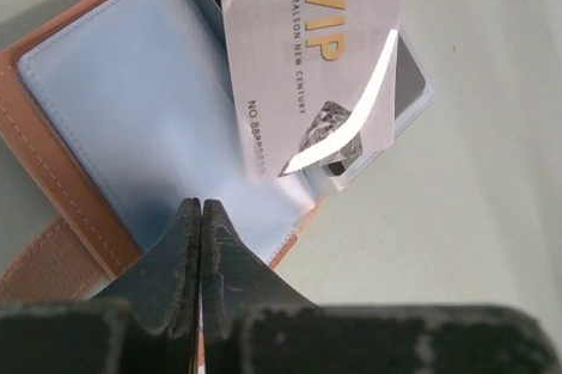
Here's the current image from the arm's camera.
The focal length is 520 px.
> How much do the fingers need to go left or right to get in line with the pale grey credit card located at (x=311, y=5)?
3.1 cm right
> In the approach direction, what's the distance between the fingertips and the pale grey credit card located at (x=311, y=5)?
4.2 cm
